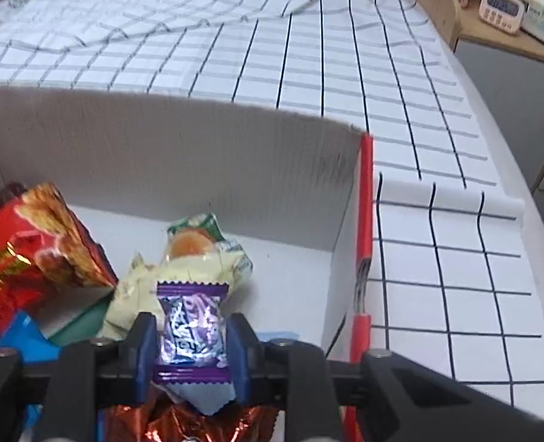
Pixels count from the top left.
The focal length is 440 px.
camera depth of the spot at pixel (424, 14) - 61.0 cm.
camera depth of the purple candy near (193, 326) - 14.3 cm.
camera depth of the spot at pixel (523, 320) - 29.8 cm.
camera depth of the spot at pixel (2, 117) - 27.4 cm.
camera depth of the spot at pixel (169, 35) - 55.4 cm.
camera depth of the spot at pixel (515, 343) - 28.5 cm.
